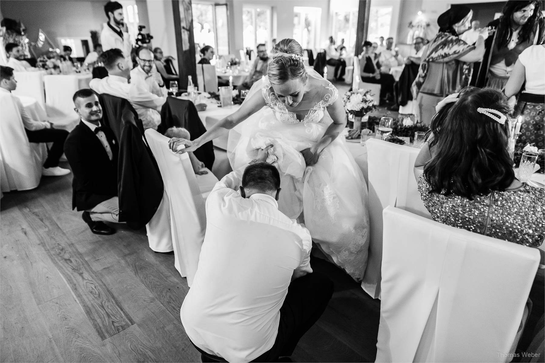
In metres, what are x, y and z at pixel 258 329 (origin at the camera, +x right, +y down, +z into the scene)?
(-0.05, 0.48, 1.09)

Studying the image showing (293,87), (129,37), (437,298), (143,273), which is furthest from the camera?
(129,37)

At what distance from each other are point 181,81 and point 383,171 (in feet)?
10.9

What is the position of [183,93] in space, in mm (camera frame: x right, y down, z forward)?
(-1085, -1074, 4059)

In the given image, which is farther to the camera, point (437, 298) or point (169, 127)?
point (169, 127)

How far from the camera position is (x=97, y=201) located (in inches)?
95.3

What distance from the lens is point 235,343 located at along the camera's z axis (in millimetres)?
1092

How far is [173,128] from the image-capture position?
2.05 meters

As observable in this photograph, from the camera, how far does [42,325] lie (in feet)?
5.62

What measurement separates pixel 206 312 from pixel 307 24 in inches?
302

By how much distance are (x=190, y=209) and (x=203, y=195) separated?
282mm

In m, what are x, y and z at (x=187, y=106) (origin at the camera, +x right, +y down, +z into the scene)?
(-0.62, -0.55, 2.45)

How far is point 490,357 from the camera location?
3.41ft

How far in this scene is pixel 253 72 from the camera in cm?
519

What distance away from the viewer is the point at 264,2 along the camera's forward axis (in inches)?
297

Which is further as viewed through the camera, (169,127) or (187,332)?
(169,127)

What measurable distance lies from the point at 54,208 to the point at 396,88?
5.79 meters

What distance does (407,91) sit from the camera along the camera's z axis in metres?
5.80

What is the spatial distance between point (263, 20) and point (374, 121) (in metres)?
6.11

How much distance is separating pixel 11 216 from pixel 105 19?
33.4ft

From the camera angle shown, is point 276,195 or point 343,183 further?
point 343,183

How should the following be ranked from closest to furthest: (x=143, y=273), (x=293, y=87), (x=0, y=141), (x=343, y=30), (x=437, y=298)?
(x=437, y=298)
(x=293, y=87)
(x=143, y=273)
(x=0, y=141)
(x=343, y=30)

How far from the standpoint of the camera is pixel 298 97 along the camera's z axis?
1.66 meters
